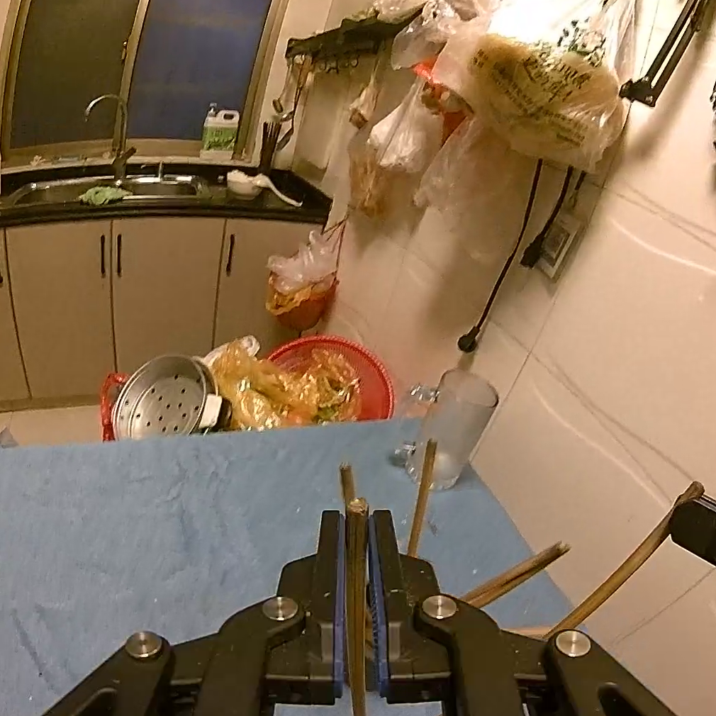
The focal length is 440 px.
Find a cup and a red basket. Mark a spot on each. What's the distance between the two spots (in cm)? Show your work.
Cup: pixel (457, 409), depth ~ 50.9 cm
Red basket: pixel (375, 383), depth ~ 99.2 cm
Gap across the image ~ 9.2 cm
Depth gap = 99.2 - 50.9 = 48.3 cm
Distance = sqrt(gap across the image**2 + depth gap**2) = sqrt(9.2**2 + 48.3**2) = 49.2 cm
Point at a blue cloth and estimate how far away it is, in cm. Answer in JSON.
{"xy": [84, 546], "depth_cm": 38.1}
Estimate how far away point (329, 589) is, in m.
0.086
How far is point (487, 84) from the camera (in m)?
0.418
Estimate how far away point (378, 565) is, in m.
0.096
